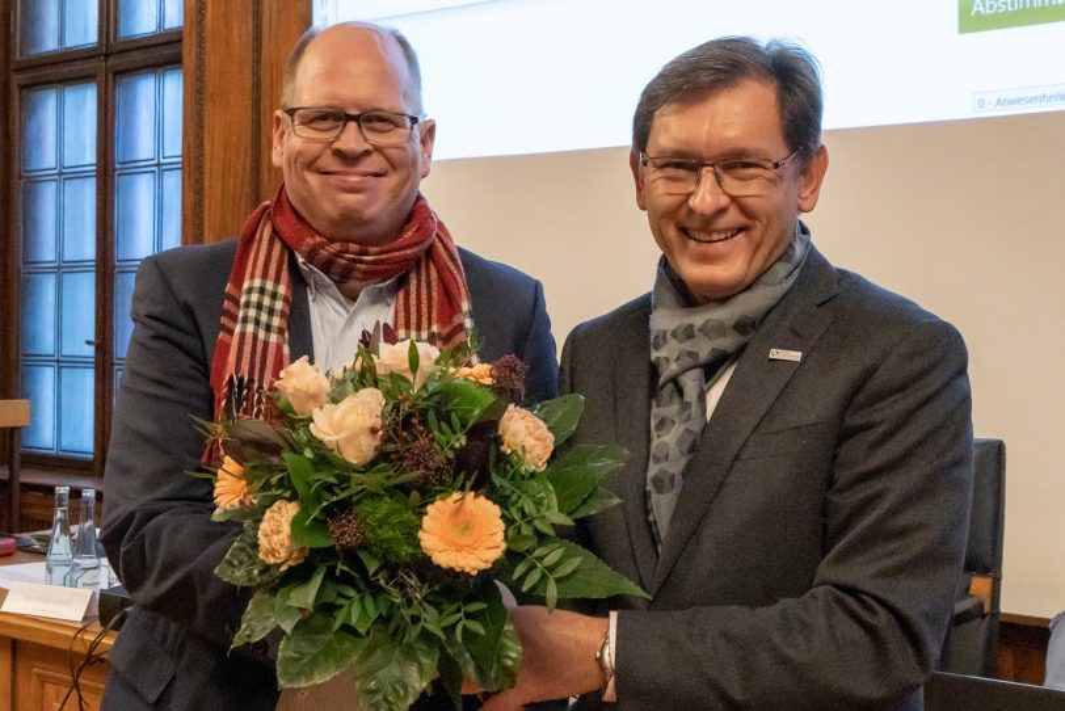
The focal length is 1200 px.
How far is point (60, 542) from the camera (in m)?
2.604
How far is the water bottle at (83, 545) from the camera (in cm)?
260.9
